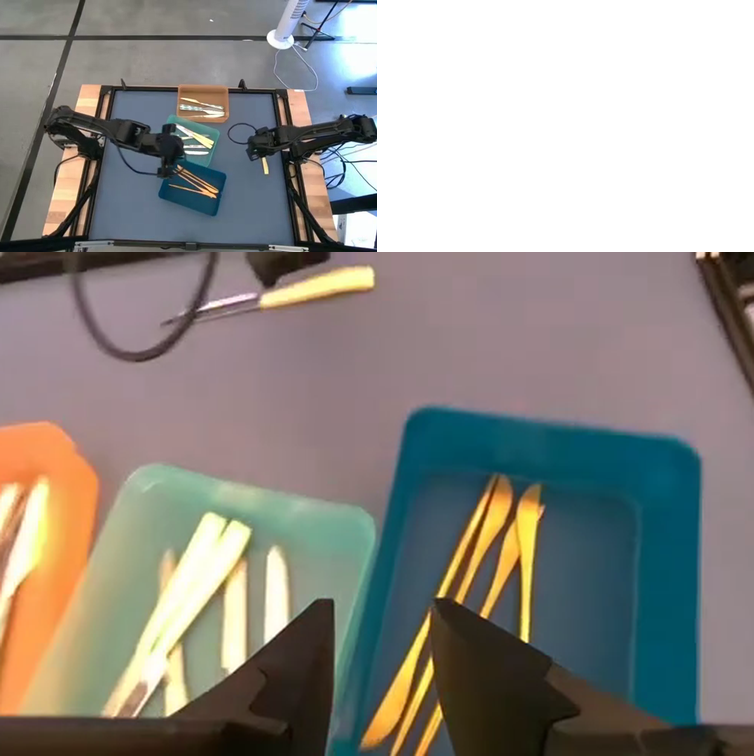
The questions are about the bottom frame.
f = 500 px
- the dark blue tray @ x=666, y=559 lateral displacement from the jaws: 20.2 cm right
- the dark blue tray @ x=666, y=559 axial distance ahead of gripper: 19.4 cm
